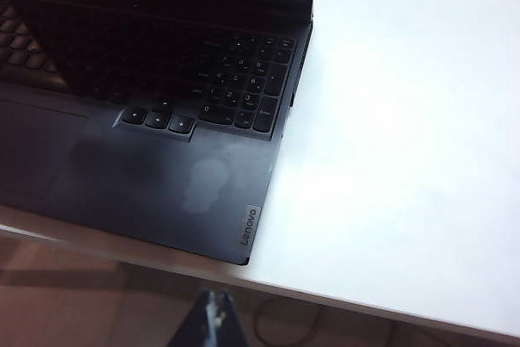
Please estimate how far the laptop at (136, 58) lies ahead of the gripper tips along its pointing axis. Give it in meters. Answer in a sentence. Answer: The fingertips would draw even with the laptop at (136, 58) after a forward move of 0.279 meters.
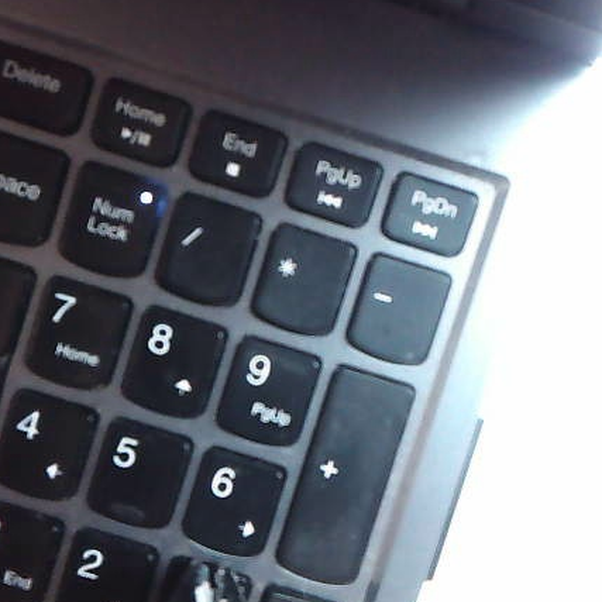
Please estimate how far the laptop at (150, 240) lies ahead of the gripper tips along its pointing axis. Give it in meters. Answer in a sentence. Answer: The fingertips would draw even with the laptop at (150, 240) after a forward move of 0.028 meters.
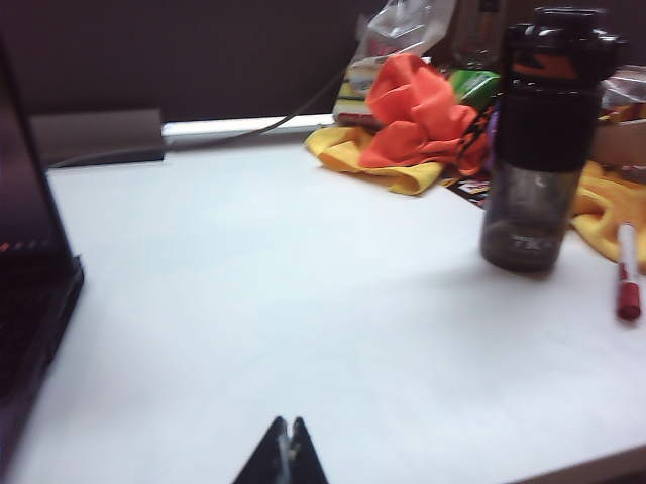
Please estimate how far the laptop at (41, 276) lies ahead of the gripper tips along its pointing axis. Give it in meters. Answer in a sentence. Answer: The fingertips would draw even with the laptop at (41, 276) after a forward move of 0.227 meters.
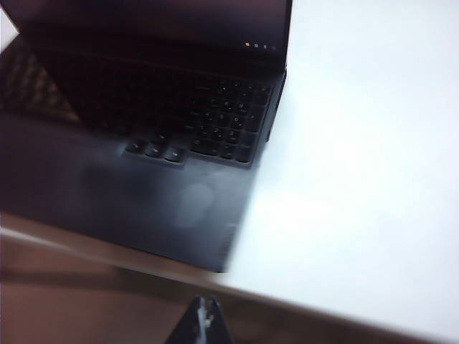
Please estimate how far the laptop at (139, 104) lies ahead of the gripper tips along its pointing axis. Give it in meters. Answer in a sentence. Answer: The fingertips would draw even with the laptop at (139, 104) after a forward move of 0.274 meters.
